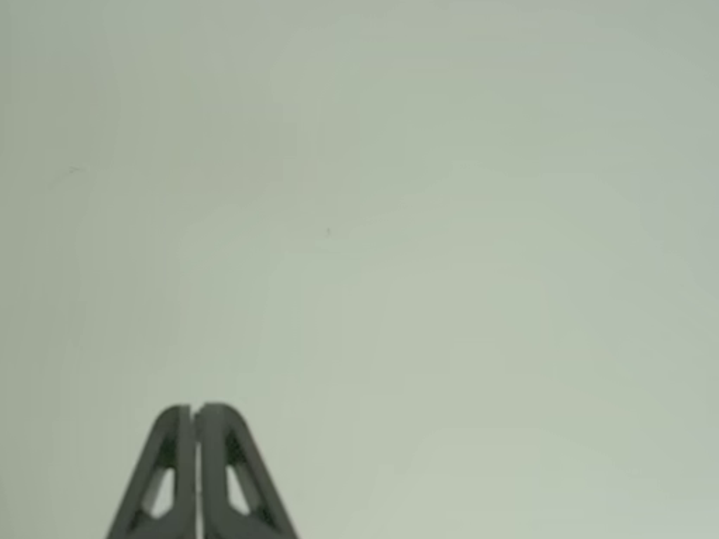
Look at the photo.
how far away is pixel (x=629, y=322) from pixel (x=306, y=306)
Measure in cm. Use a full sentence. Pixel (x=306, y=306) and pixel (x=629, y=322) are 32.5 cm apart.
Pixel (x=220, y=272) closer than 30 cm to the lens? Nope.
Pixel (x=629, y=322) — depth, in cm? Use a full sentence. The depth of pixel (x=629, y=322) is 77.0 cm.
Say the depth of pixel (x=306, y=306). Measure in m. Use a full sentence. Looking through the camera, pixel (x=306, y=306) is about 0.696 m away.
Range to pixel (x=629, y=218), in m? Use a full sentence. The range from the camera to pixel (x=629, y=218) is 0.723 m.
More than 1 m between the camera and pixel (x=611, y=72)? Nope.
